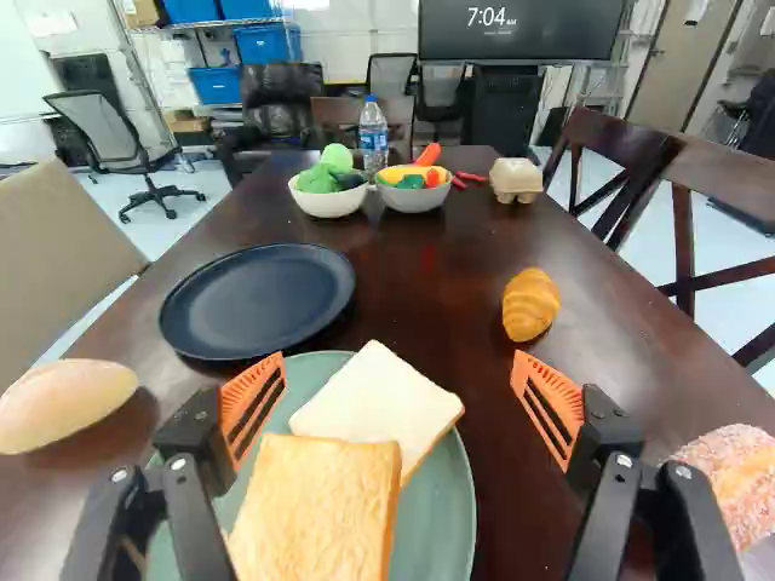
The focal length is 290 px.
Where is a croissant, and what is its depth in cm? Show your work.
Location: (530, 306)
Edges: (509, 280), (545, 330)
Size in the image = √((545 - 509)² + (330 - 280)²) = 62 px
Real size ≈ 7.6 cm
Distance from the camera = focal length · real size / size in the image = 290 · 7.6 / 62 = 35.5 cm
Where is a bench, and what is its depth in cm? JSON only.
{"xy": [448, 260], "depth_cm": 48.3}
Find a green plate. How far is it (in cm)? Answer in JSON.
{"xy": [464, 531], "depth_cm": 19.3}
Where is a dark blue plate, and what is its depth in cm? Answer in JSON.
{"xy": [258, 299], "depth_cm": 40.7}
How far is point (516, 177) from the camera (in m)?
0.62
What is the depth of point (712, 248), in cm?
188.3
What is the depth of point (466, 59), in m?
2.47
